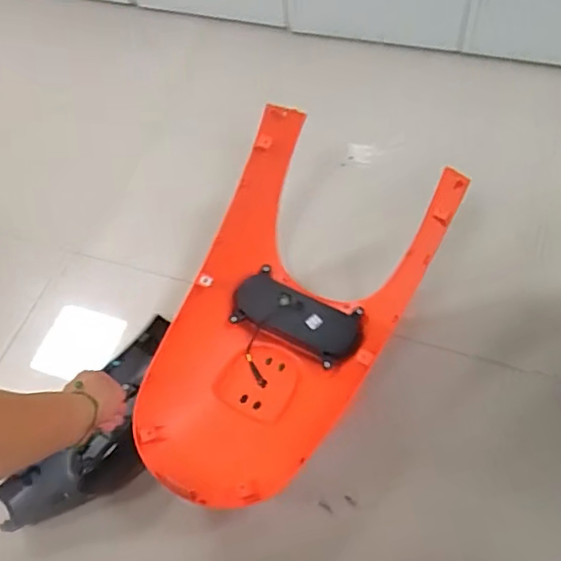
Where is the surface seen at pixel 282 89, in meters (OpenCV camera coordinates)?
(0.007, -0.515, 1.565)

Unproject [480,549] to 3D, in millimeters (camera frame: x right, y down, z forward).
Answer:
(265, 357, 741)

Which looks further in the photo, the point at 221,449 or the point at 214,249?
the point at 214,249

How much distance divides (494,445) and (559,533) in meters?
0.134

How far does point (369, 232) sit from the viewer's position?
1.018m

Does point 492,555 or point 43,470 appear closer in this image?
point 492,555

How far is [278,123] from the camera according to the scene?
35.10 inches

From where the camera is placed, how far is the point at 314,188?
3.744 feet

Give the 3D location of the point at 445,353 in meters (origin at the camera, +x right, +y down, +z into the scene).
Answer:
(0.267, 0.118, 0.915)

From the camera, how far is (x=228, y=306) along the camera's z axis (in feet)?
2.977

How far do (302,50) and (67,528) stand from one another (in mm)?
1182

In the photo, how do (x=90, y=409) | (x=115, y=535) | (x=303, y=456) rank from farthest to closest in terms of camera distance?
(x=115, y=535), (x=303, y=456), (x=90, y=409)

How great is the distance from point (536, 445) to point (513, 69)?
90.2 centimetres

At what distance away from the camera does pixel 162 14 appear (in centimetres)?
148.2

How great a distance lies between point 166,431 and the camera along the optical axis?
767mm

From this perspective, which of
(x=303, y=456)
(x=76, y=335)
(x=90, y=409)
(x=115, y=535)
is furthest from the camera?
(x=76, y=335)

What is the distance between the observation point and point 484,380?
874 mm

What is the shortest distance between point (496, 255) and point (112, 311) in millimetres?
726

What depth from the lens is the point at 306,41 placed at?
1.435 meters

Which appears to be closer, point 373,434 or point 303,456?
point 303,456

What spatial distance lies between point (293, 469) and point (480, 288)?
488mm

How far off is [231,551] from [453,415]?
0.373 m

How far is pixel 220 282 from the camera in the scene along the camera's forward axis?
0.905 m
